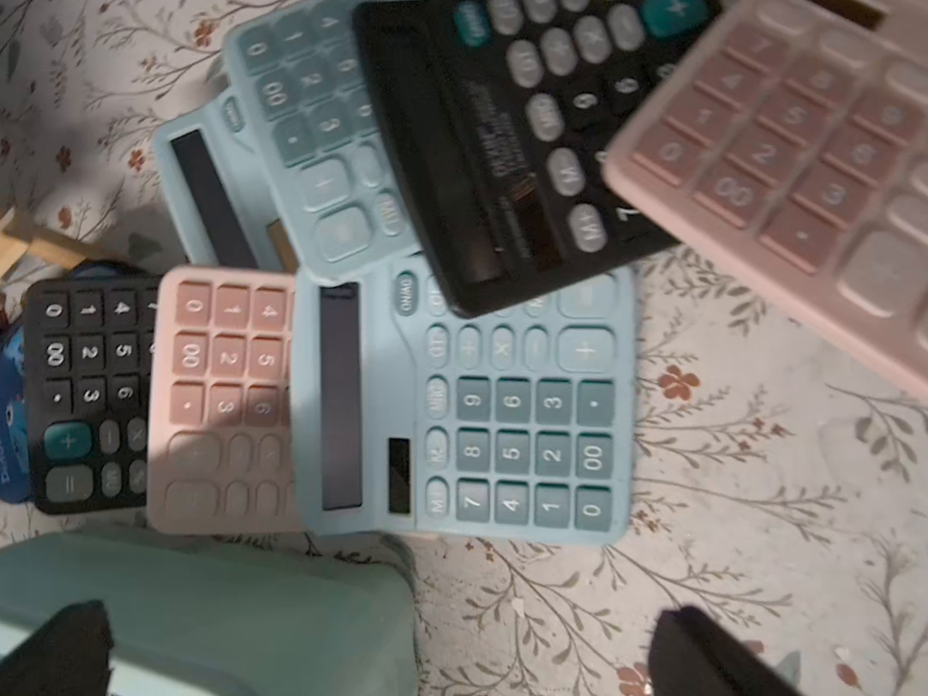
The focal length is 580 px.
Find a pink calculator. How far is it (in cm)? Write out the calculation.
Pixel: (219, 408)
Edges: (224, 268), (224, 533)
Size in pixels = 533 - 268 = 265 px
True size ≈ 11.8 cm
Distance = focal length * true size / size in pixels = 580 * 11.8 / 265 = 25.8 cm
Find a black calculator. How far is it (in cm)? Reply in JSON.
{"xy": [511, 69], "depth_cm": 22.6}
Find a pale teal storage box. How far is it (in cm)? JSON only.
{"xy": [266, 644], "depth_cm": 21.4}
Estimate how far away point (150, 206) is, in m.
0.380
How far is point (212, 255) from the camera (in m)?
0.307
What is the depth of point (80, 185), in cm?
40.8
